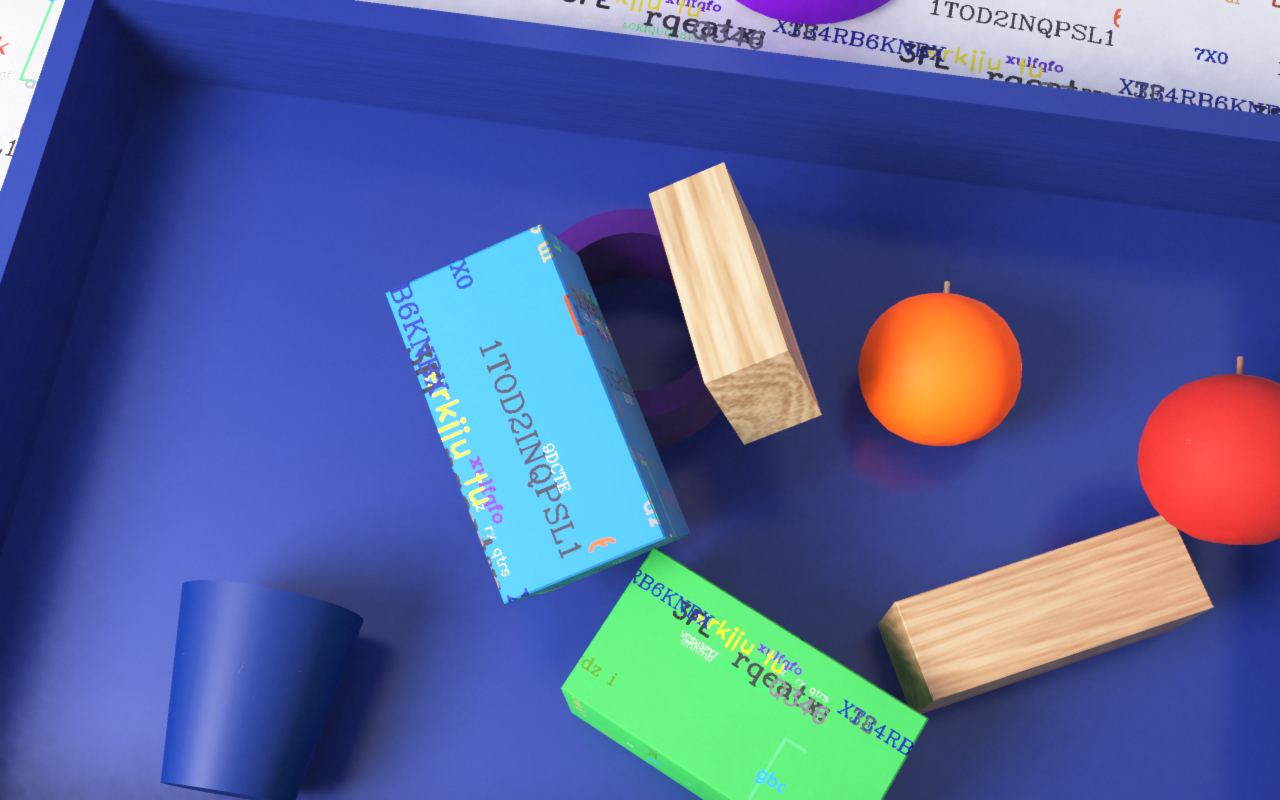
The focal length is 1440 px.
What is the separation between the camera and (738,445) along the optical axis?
0.66 metres

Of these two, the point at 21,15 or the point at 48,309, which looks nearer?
the point at 48,309

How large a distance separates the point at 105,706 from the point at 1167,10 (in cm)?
61.8

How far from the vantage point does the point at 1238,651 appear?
0.63 m

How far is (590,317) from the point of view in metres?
0.58

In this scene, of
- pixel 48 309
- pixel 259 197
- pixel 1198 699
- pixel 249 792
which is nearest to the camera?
pixel 249 792

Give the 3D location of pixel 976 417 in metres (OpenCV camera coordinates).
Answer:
(0.143, 0.007, 0.612)

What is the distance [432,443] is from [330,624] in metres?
0.12

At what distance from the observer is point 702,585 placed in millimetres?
568

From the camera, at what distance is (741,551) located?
0.65 metres

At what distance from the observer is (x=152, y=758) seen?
61.9cm

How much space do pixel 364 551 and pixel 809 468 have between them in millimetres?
206

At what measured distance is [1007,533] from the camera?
648 millimetres

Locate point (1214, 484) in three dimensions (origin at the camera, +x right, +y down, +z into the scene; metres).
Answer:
(0.219, 0.032, 0.548)

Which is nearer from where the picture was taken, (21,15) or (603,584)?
(603,584)

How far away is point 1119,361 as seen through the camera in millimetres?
675

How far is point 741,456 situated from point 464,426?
0.528ft

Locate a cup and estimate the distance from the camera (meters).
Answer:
[252,687], 0.561 meters
